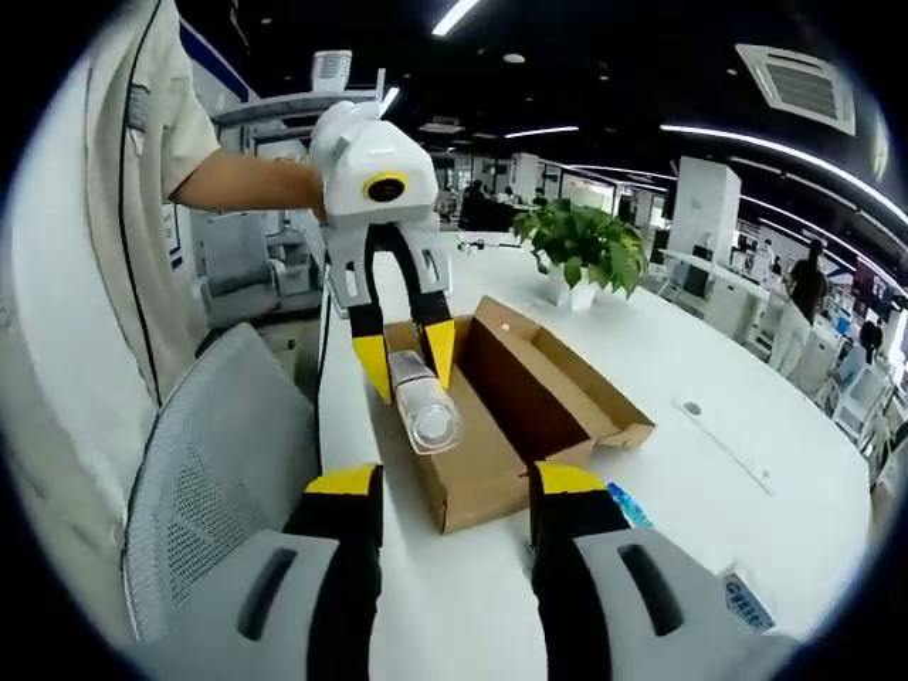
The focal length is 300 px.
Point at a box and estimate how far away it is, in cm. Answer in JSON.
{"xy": [531, 400], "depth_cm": 34.8}
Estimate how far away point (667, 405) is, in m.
0.428
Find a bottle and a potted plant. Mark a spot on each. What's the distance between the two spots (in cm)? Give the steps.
Bottle: at (430, 417), depth ~ 14.2 cm
Potted plant: at (588, 248), depth ~ 65.5 cm
Gap across the image ~ 41.6 cm
Depth gap = 65.5 - 14.2 = 51.3 cm
Total distance = sqrt(gap across the image**2 + depth gap**2) = sqrt(41.6**2 + 51.3**2) = 66.0 cm
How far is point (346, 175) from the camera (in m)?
0.142
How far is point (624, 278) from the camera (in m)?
0.646
